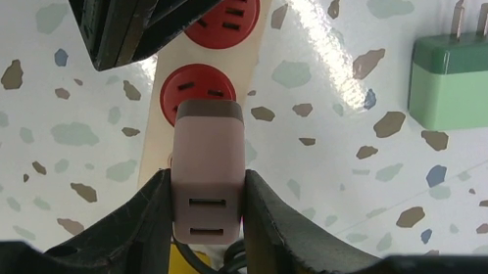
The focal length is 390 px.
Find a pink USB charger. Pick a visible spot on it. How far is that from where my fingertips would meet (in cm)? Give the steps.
Where the fingertips would meet: at (207, 179), depth ≈ 14.9 cm
Pink USB charger: at (206, 151), depth ≈ 13.4 cm
Forward = object depth − fingertip depth = 13.4 − 14.9 = -1.5 cm
Right of the fingertips ≈ 0.0 cm
Down from the fingertips ≈ -1.2 cm
Total distance = √(forward² + right² + down²) = √((-1.5)² + 0.0² + (-1.2)²) = 1.9 cm
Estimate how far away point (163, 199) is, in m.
0.12
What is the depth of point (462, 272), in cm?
3.3
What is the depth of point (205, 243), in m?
0.14
